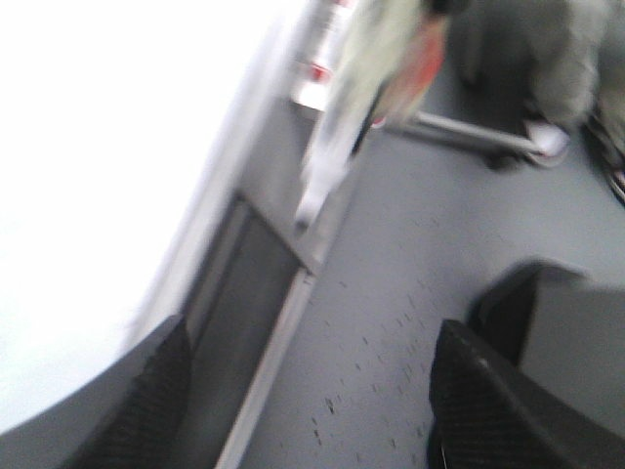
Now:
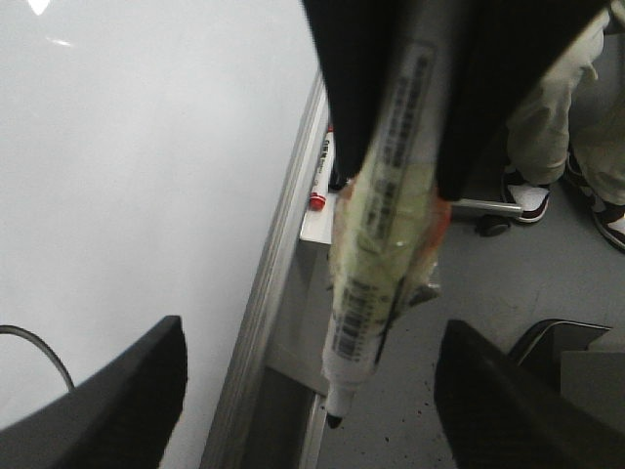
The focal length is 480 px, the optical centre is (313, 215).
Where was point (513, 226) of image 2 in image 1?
[525, 167]
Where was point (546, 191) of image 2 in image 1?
[565, 137]
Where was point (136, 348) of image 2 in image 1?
on the gripper
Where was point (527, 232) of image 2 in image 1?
[539, 176]
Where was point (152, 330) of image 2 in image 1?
on the gripper
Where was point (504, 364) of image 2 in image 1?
on the gripper
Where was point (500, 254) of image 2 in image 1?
[507, 192]
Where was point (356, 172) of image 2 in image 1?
moved
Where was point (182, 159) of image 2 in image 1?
out of view
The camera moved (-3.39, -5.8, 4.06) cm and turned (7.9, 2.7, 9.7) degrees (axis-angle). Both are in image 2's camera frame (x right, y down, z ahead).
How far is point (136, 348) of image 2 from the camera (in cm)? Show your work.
In image 1: it moves with the camera, so can't triangulate
Depth by eye: about 9.2 cm
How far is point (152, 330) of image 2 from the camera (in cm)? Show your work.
In image 1: it moves with the camera, so can't triangulate
Depth by eye: about 10.0 cm
